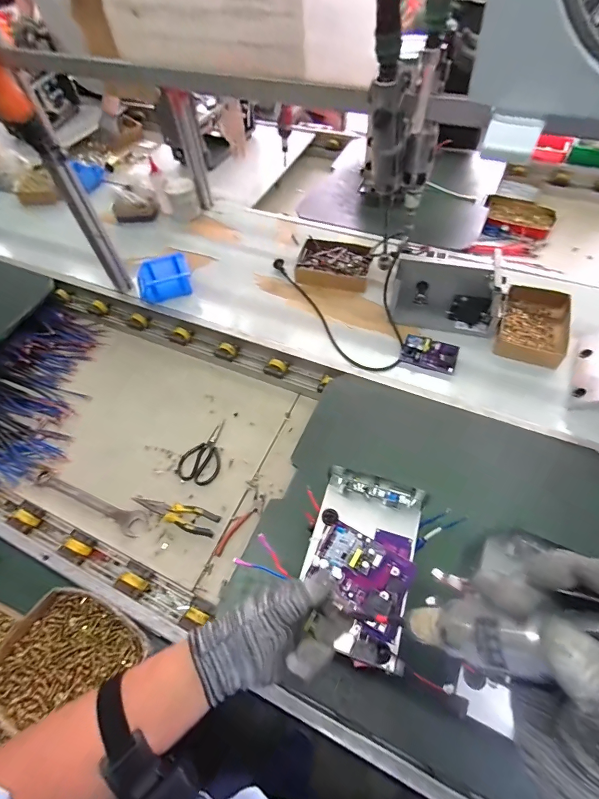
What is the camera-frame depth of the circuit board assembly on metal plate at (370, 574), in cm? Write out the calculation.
Edges: (375, 476), (350, 660)
True span across the view ≈ 26.3 cm
Span in the image = √((375 - 350)² + (660 - 476)²) = 186 px
Focal length ≈ 380 px
Depth = focal length · true span / span in the image = 380 · 26.3 / 186 = 53.7 cm
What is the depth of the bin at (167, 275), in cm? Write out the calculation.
Edges: (137, 285), (191, 272)
True span across the view ≈ 15.6 cm
Span in the image = √((191 - 137)² + (285 - 272)²) = 56 px
Depth = focal length · true span / span in the image = 380 · 15.6 / 56 = 105.9 cm
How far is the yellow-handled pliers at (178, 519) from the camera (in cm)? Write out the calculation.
Edges: (132, 499), (213, 532)
True span across the view ≈ 18.6 cm
Span in the image = √((213 - 132)² + (532 - 499)²) = 87 px
Depth = focal length · true span / span in the image = 380 · 18.6 / 87 = 81.2 cm
